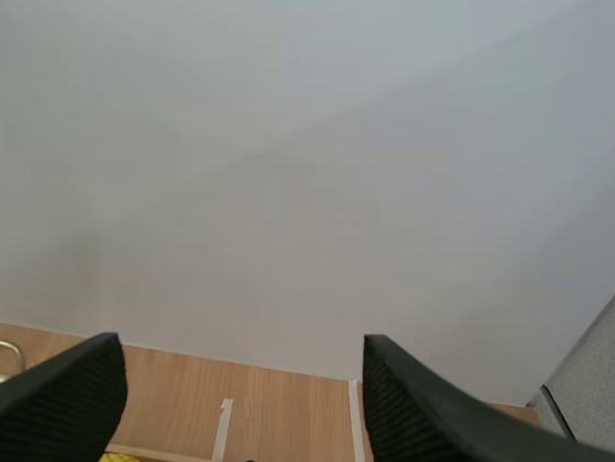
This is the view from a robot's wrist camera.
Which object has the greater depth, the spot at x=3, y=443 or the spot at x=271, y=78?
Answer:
spot at x=271, y=78
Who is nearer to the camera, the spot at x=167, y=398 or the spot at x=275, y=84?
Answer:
spot at x=275, y=84
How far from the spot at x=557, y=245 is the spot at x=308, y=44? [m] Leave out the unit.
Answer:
0.339
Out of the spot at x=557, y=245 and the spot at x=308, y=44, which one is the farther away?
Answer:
spot at x=557, y=245
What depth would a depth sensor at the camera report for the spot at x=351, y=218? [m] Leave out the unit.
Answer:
0.453
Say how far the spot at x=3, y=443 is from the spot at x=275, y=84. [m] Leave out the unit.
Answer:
0.352
